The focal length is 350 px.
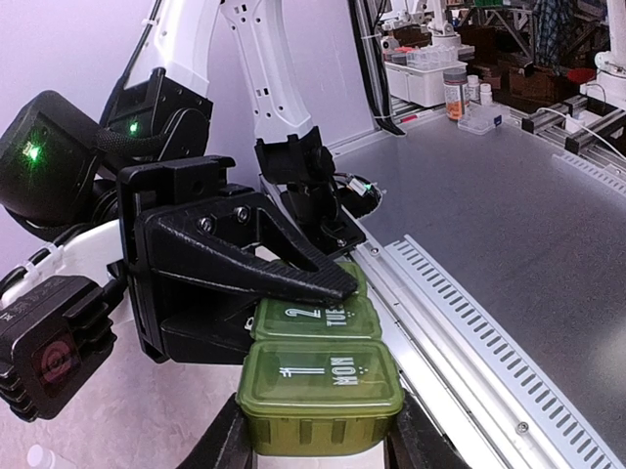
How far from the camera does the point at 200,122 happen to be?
0.229 meters

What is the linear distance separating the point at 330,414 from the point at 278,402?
1.3cm

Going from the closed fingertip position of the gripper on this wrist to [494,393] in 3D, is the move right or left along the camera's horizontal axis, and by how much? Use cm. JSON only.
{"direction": "right", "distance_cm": 16.2}

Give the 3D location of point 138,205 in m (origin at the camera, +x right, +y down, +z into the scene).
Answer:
(-0.075, -0.013, 0.134)

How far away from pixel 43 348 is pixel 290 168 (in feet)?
1.241

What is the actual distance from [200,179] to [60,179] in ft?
0.282

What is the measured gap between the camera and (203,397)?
1.097ft

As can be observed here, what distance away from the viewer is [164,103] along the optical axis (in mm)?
208

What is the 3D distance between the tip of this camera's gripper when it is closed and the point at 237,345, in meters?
0.049

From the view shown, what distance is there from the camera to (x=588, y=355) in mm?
251

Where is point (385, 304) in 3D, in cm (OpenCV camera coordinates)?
(8.0, 7.7, 37.4)

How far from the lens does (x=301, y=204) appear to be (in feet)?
1.538

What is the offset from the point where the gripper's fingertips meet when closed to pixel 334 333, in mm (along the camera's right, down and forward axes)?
(5, -21, 7)

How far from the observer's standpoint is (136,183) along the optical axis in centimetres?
13.1

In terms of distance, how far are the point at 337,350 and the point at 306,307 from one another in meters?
0.025

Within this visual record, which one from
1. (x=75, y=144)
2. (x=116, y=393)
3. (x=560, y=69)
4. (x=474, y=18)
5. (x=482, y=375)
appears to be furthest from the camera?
(x=474, y=18)

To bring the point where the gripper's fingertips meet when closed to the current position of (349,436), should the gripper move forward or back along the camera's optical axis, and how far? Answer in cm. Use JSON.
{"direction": "back", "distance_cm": 1.7}

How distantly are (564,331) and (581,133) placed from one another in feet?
1.441

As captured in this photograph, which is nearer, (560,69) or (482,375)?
(482,375)

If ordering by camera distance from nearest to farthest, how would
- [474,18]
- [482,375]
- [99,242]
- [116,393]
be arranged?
1. [99,242]
2. [482,375]
3. [116,393]
4. [474,18]

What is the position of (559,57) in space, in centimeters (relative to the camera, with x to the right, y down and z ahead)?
(209.2, -151.8, 214.2)

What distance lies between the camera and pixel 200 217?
13.4 cm

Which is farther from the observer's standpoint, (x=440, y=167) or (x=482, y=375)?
(x=440, y=167)

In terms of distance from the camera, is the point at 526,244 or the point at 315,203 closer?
the point at 526,244

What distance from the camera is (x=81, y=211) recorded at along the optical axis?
16.7cm

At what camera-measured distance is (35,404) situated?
0.075 meters

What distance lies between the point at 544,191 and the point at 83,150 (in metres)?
0.559
